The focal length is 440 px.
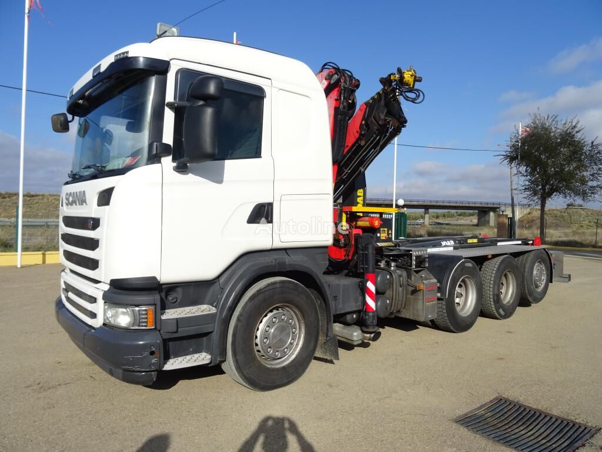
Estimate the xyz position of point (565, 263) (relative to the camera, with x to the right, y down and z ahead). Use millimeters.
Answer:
(9437, 1351, 15570)

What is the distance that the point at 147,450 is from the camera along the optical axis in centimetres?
308

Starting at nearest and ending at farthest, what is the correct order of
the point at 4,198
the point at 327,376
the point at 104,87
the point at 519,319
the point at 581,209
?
the point at 104,87, the point at 327,376, the point at 519,319, the point at 4,198, the point at 581,209

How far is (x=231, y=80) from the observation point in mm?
3863

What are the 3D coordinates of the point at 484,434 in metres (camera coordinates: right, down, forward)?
(1.43, 1.63, 3.42)

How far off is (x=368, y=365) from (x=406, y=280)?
137cm

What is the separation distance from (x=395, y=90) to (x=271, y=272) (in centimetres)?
330

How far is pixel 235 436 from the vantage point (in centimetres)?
329

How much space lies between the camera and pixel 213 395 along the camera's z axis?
4.05 meters

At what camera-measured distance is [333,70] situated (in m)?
5.46

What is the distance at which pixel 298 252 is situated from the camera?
4355 mm

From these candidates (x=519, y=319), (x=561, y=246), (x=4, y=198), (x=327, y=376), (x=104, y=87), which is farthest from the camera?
(x=4, y=198)

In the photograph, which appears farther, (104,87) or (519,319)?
(519,319)

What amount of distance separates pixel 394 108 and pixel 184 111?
3.39 metres

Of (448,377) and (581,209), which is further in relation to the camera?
(581,209)

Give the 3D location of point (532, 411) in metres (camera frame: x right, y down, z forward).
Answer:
(2.03, 1.62, 3.82)

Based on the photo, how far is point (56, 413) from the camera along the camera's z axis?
11.9ft

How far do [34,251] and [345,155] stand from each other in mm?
13215

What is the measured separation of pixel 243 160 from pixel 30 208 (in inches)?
1138

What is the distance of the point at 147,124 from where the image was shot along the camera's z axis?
343 cm

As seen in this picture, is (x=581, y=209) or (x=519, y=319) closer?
(x=519, y=319)

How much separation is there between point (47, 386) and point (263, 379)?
6.85 feet

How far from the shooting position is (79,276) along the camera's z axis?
404 cm
